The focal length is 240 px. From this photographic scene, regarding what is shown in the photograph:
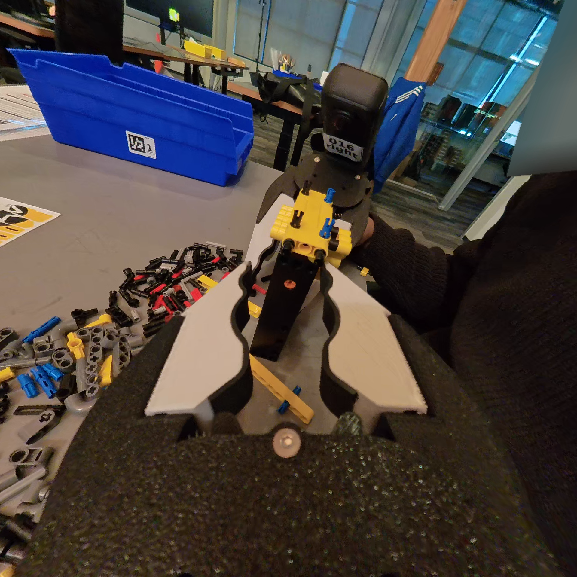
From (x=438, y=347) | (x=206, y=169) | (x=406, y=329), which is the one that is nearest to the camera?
(x=406, y=329)

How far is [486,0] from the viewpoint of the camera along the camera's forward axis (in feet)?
13.176

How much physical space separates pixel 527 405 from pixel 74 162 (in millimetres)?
573

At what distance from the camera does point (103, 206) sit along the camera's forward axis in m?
0.293

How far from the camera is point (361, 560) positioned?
0.124ft

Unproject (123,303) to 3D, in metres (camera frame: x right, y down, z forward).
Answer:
(-0.139, 0.012, 0.204)

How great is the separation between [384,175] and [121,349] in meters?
2.212

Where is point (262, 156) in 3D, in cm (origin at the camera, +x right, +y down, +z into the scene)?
(-32.9, -165.7, 303.1)

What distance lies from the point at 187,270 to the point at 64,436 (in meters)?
0.150

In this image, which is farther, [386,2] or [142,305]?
[386,2]

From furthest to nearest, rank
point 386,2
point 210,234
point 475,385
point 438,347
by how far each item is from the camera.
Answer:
point 386,2 → point 210,234 → point 438,347 → point 475,385

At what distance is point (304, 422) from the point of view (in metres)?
0.168

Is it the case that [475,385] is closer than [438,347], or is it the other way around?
[475,385]

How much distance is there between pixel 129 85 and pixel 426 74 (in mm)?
2525

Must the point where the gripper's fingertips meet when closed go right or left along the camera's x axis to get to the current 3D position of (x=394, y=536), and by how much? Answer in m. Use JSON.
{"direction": "right", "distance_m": 0.017}

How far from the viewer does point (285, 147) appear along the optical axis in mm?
1554

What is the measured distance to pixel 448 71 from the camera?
4.597 metres

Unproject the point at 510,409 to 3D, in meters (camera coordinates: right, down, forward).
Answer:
(0.165, 0.090, 0.180)

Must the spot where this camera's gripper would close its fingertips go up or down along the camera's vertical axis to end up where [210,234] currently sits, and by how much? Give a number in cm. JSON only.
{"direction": "up", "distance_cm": 5.4}

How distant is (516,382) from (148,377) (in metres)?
0.244

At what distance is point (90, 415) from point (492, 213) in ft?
10.748

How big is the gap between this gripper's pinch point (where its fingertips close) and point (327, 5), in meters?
7.409

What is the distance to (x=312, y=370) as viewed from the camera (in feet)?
0.672

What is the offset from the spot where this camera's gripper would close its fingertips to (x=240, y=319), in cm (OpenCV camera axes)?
(-2.0, 2.7, -5.2)

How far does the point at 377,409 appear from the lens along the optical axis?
63 millimetres

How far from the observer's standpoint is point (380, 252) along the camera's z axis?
0.316 meters

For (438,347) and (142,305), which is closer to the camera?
(142,305)
